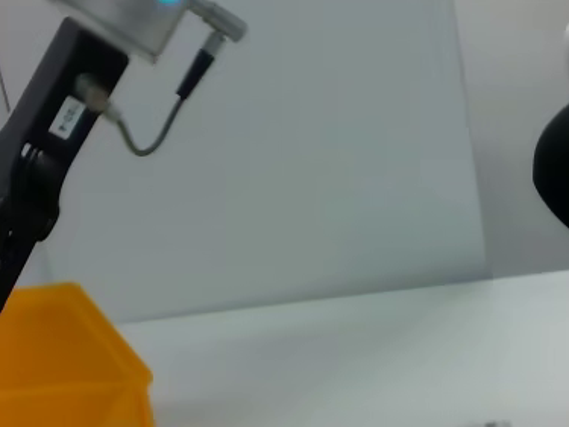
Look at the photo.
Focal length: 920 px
Q1. Can you estimate how far pixel x=284, y=113 is from pixel x=14, y=28? Answer in centimetres.
A1. About 25.4 centimetres.

Q2. Work out how far pixel x=398, y=386 is from the camera's viewpoint. Answer in centimetres.
A2. 60.0 centimetres, roughly.

Q3. Is it the case that pixel x=499, y=315 lies farther from the camera than pixel x=73, y=351? Answer yes or no.
A3. yes

Q4. How far is pixel x=499, y=315 away from pixel x=551, y=170? Answer in centimetres.
A4. Estimated: 48.5 centimetres.

Q5. Can you tell how far pixel x=14, y=28 is from the camera? Answer in centimetres.
A5. It's about 81.9 centimetres away.

Q6. camera to pixel x=284, y=113 distance pls
Answer in centimetres.
A6. I'd say 79.3 centimetres.

Q7. Is pixel x=496, y=82 nearer to the point the photo was taken from than pixel x=551, y=170? Answer yes or no.
A7. no

